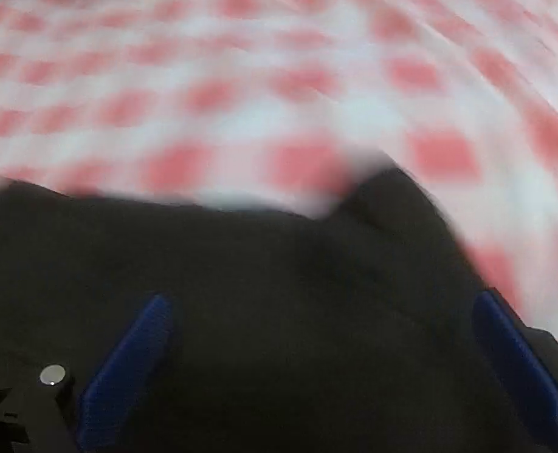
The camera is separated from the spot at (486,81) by 11.1 inches.
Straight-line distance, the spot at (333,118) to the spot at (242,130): 3.0 inches.
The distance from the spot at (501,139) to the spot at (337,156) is 5.0 inches.
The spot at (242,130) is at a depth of 12.3 inches.
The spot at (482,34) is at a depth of 12.9 inches.
